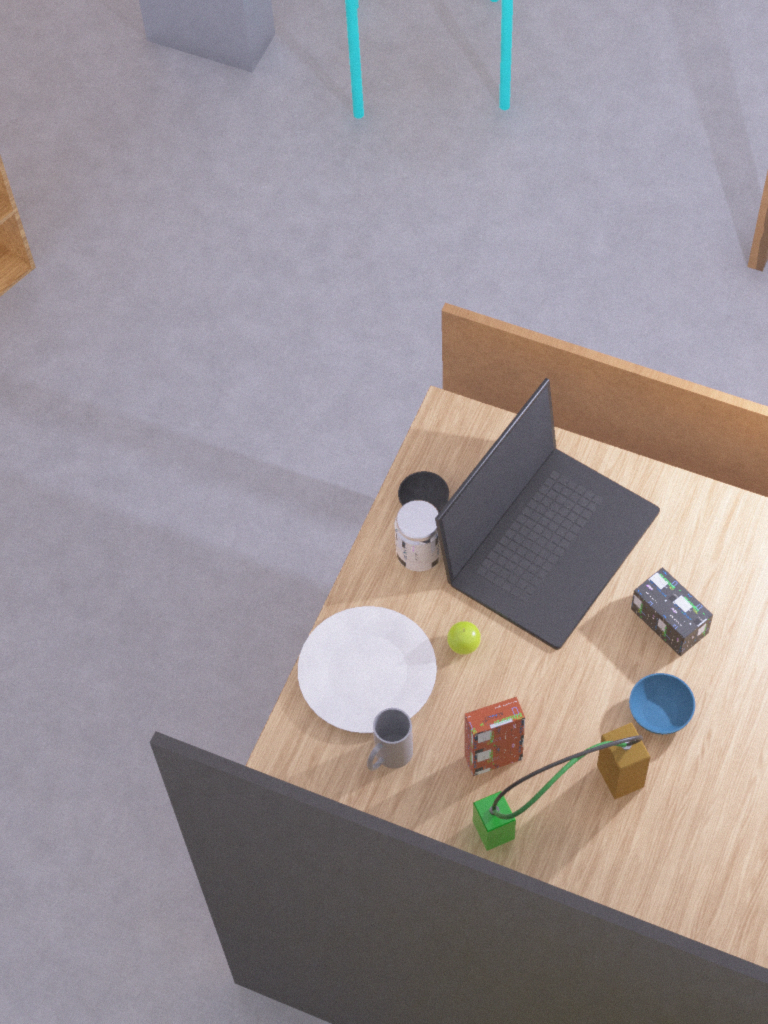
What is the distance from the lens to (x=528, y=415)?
354.6 centimetres

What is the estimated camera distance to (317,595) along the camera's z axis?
4.424m

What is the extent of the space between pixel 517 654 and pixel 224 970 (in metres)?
1.001

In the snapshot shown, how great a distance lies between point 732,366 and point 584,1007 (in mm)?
1986

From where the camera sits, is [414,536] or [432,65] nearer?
[414,536]

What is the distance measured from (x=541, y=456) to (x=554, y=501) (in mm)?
88

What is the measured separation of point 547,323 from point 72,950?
1858 mm

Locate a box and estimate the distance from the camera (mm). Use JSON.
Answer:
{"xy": [671, 611], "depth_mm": 3481}

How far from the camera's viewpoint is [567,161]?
16.452ft

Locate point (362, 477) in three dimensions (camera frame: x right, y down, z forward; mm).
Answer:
(-50, -80, 4573)

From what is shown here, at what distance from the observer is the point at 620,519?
365.0 centimetres

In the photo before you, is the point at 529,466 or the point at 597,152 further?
the point at 597,152

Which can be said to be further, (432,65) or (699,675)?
(432,65)

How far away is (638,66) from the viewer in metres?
5.164

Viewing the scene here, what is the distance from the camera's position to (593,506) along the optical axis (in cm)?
366.4

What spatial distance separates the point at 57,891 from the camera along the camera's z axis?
410.2cm

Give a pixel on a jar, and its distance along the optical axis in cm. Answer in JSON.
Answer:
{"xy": [417, 536], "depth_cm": 351.6}

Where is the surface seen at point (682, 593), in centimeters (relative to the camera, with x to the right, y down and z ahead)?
(53.1, 14.5, 349.7)

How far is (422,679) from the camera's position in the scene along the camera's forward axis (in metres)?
3.502
